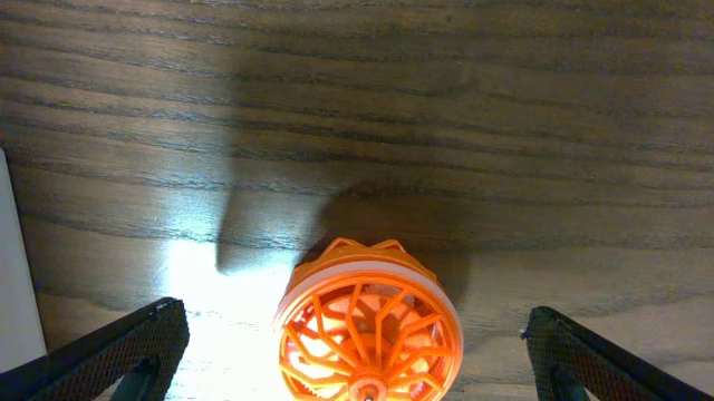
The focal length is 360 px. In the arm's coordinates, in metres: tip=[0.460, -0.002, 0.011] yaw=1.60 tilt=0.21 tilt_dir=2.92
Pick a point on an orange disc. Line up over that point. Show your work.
Orange disc: pixel (368, 326)
Spot straight below the gripper: (352, 331)
Offset right in the image ≈ 0.004 m
Offset up in the image ≈ 0.003 m
Image right, in the arm's axes = (cos(yaw), sin(yaw)) = (cos(1.60), sin(1.60)) = (-0.029, 1.000)
Image up, in the arm's axes = (-sin(yaw), cos(yaw)) = (-1.000, -0.029)
Move = offset right * image right + offset up * image up = 0.004 * (-0.029, 1.000) + 0.003 * (-1.000, -0.029) = (-0.003, 0.004) m
Goal = tip + move = (0.460, -0.002) + (-0.003, 0.004) = (0.457, 0.002) m
Distance to move = sqrt((-0.003)^2 + 0.004^2) = 0.005 m
Lined up before the move (within 0.02 m)? 0.005 < 0.02, so yes
